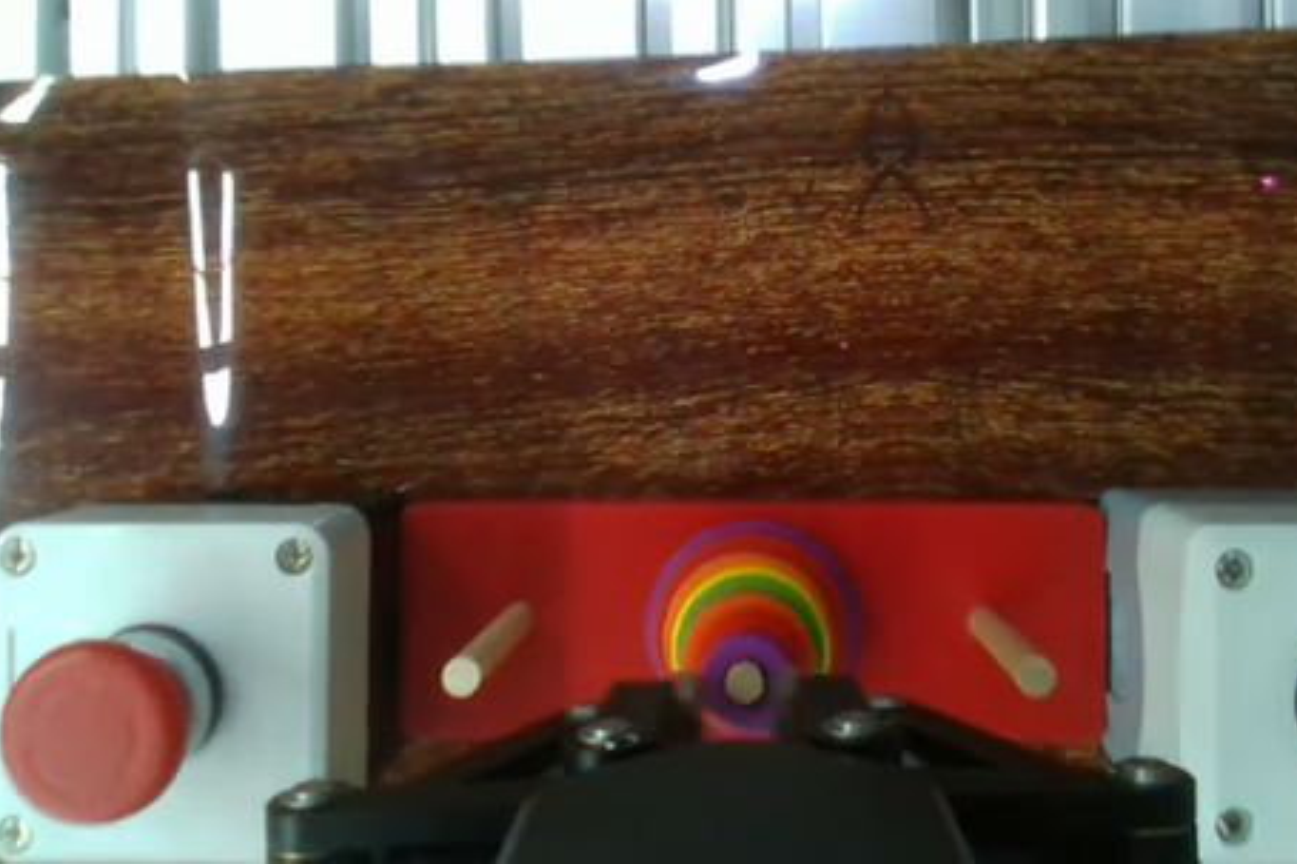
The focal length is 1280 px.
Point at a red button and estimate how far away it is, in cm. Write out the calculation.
Location: (98, 705)
Edges: (1, 731), (186, 731)
Span in pixels = 186 - 1 = 185 px
Actual span ≈ 3.3 cm
Depth = focal length * actual span / span in pixels = 1280 * 3.3 / 185 = 22.8 cm
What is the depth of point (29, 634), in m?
0.270
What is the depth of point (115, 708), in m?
0.242
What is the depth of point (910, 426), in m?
0.339
